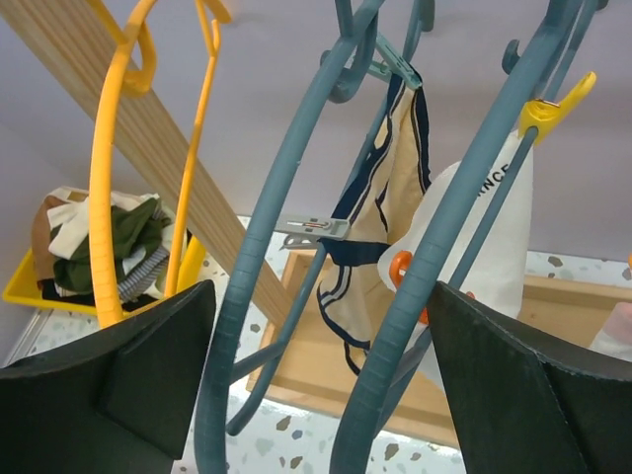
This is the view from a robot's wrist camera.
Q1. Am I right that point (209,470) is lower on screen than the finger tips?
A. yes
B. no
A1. A

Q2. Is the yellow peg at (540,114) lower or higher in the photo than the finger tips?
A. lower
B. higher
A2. B

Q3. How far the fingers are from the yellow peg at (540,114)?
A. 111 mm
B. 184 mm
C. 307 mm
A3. B

